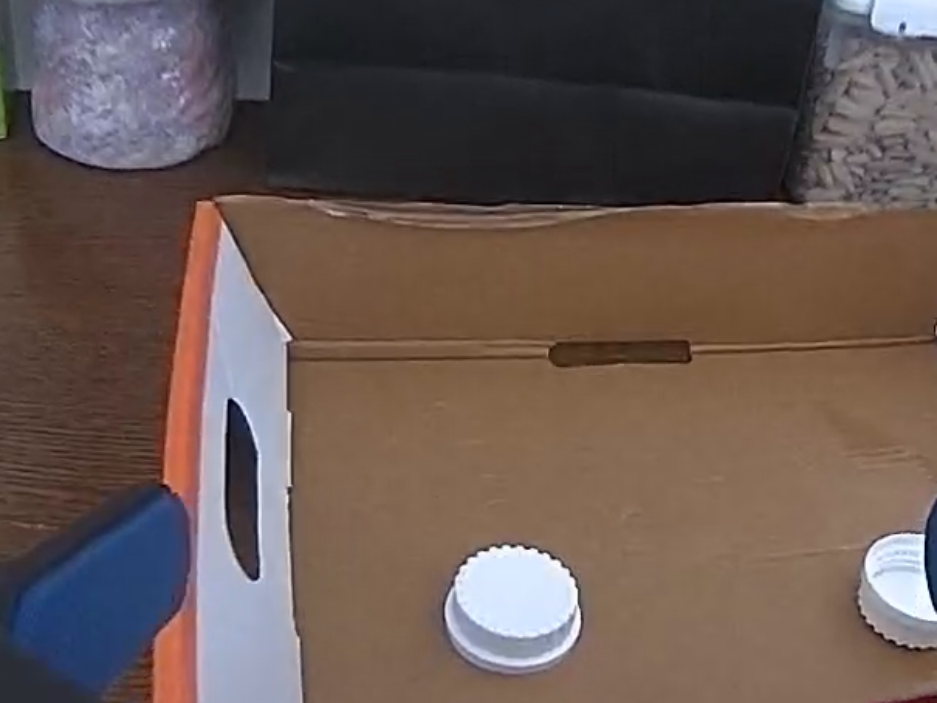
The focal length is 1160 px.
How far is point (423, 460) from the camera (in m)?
0.410
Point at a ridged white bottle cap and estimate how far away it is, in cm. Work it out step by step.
Pixel: (511, 615)
Edge pixels: (445, 609), (580, 609)
Apparent size = 580 - 445 = 135 px
Actual size ≈ 4.1 cm
Depth = focal length × actual size / apparent size = 1160 × 4.1 / 135 = 35.2 cm
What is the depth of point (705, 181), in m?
0.588
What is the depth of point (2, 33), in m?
0.553
